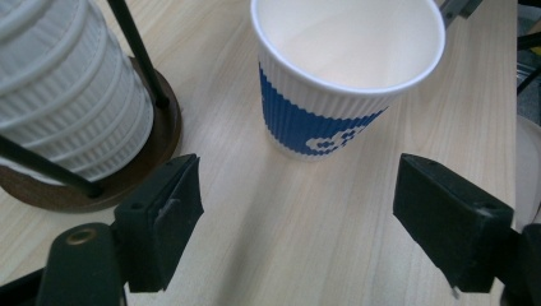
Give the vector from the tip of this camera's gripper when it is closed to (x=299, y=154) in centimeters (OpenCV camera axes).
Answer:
(0.8, -0.6, 5.6)

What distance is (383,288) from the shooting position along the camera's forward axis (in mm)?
155

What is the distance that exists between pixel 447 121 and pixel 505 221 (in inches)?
6.71

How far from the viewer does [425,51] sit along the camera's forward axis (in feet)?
0.373

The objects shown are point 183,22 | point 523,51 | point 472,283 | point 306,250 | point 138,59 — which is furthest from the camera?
point 523,51

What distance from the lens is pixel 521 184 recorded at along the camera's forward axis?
0.852 ft

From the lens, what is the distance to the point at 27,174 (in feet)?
0.451

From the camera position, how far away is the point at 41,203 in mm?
147

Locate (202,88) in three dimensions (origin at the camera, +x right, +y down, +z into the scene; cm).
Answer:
(-4.9, -4.7, 19.9)

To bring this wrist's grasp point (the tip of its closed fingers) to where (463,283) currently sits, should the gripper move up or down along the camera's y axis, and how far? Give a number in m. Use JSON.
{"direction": "down", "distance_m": 0.025}

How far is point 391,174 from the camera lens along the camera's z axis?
0.606 feet

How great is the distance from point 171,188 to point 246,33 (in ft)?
0.599

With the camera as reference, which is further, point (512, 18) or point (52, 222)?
point (512, 18)

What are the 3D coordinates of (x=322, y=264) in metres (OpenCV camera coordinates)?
(0.029, 0.064, 0.158)

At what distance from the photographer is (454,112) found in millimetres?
211

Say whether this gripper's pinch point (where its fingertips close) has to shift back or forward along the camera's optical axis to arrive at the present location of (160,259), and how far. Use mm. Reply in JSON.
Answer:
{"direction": "back", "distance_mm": 46}

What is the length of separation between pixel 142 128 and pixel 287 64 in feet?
0.332

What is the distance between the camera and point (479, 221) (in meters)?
0.062

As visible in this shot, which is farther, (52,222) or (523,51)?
(523,51)

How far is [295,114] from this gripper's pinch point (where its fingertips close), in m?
0.027

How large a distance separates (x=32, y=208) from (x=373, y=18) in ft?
0.686

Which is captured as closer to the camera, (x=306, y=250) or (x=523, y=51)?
(x=306, y=250)

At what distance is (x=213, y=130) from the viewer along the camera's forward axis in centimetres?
18.6

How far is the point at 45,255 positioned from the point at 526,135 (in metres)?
0.422

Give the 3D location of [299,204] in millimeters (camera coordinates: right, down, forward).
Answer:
(18, 32, 171)

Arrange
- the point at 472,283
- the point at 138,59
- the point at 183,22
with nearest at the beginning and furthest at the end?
1. the point at 472,283
2. the point at 138,59
3. the point at 183,22

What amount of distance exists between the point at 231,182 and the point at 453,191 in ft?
0.410
